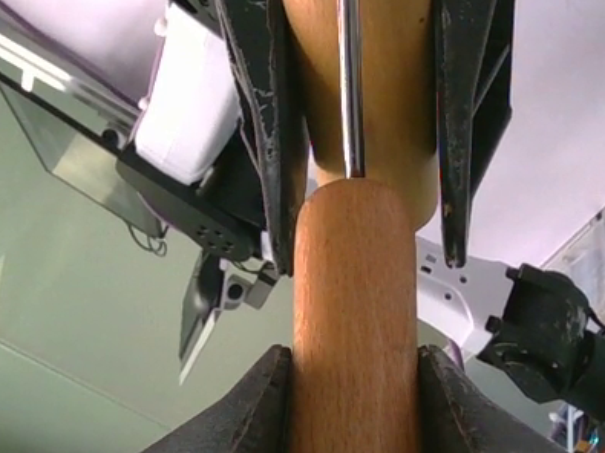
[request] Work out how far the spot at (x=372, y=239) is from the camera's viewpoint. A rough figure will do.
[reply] approximately 14 cm
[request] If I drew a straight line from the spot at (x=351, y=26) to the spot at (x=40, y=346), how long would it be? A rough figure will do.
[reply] approximately 159 cm
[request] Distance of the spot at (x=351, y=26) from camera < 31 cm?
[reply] yep
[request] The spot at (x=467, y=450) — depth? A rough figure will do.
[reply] approximately 8 cm
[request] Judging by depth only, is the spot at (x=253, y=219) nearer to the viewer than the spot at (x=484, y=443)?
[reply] nope
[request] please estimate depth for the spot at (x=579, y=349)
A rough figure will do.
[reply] approximately 51 cm
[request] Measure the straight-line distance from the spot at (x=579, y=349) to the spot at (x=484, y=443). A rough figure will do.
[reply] approximately 47 cm
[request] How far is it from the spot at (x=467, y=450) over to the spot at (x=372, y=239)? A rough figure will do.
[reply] approximately 6 cm
